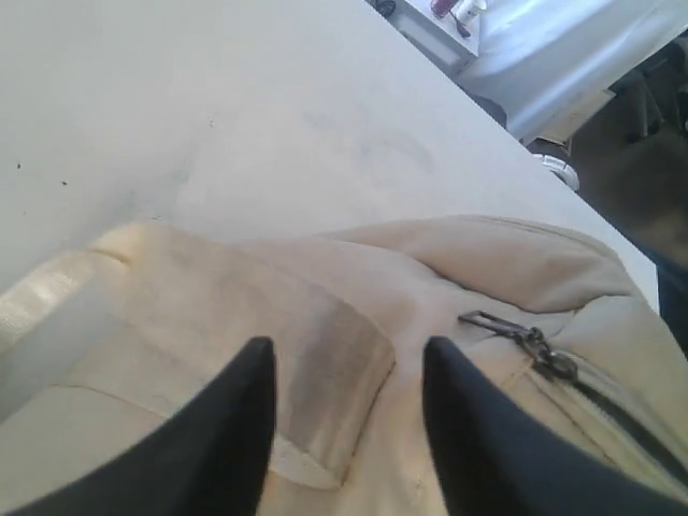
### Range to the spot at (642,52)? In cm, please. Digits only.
189

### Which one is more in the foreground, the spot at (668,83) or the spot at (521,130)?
spot at (521,130)

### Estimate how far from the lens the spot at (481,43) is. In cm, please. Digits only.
204

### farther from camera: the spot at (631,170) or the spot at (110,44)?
spot at (631,170)

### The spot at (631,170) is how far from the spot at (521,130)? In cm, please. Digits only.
106

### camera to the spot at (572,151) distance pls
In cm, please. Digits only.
266

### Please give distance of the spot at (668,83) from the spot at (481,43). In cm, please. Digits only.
187

